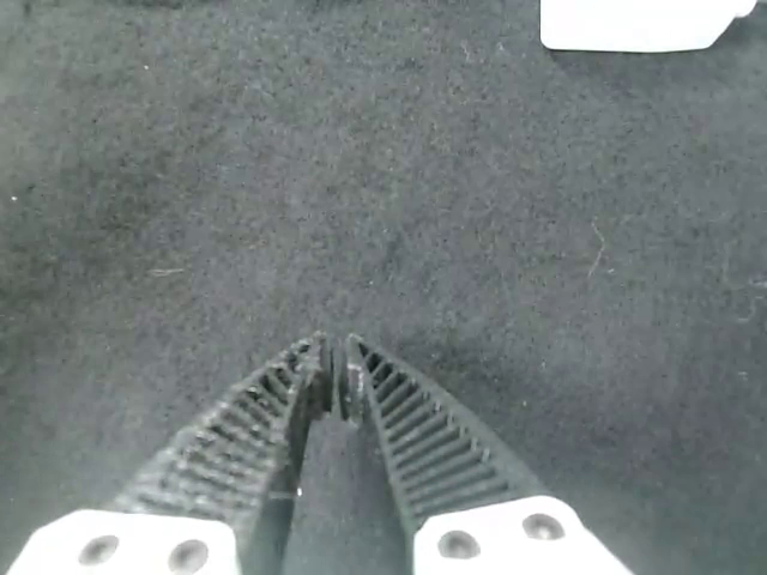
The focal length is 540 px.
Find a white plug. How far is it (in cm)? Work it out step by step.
Location: (634, 24)
Endpoints: (541, 26), (728, 26)
Size in the image = 728 - 541 = 187 px
Actual size ≈ 4.9 cm
Depth = focal length × actual size / size in the image = 540 × 4.9 / 187 = 14.1 cm
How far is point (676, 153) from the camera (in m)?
0.147
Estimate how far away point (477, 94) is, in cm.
15.5
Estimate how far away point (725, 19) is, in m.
0.144
